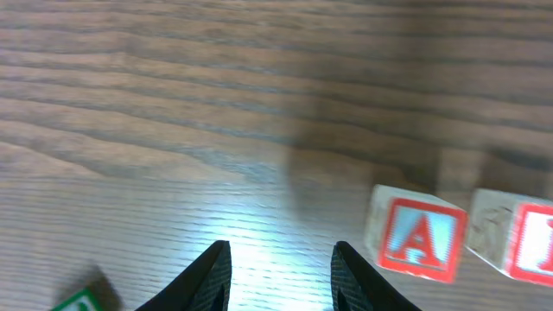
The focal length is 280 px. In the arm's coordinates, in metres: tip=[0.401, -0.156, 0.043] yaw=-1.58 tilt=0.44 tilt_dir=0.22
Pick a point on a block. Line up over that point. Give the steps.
Block: pixel (510, 238)
Going straight down, the gripper lands at: (287, 217)
Error right in the picture ≈ 0.088 m
Error up in the picture ≈ 0.002 m
Picture right, in the arm's axes = (cos(yaw), sin(yaw)) = (cos(-1.58), sin(-1.58)) = (-0.009, -1.000)
Picture up, in the arm's axes = (-sin(yaw), cos(yaw)) = (1.000, -0.009)
Move = error right × picture right + error up × picture up = 0.088 × (-0.009, -1.000) + 0.002 × (1.000, -0.009) = (0.001, -0.088) m
New position = tip + move = (0.401, -0.156) + (0.001, -0.088) = (0.402, -0.244) m
Length of the move = √(0.001² + (-0.088)²) = 0.088 m
Lined up to begin with (within 0.02 m)? 0.088 ≥ 0.02, so no
